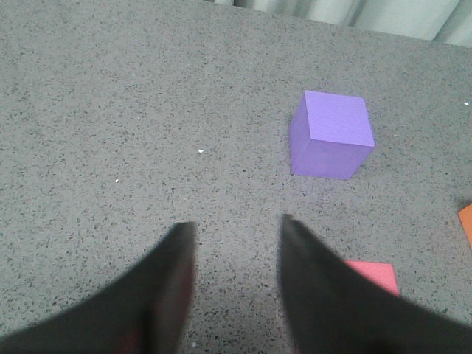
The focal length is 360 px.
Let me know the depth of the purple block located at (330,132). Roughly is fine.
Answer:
13 inches.
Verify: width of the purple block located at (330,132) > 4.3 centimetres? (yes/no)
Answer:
Yes.
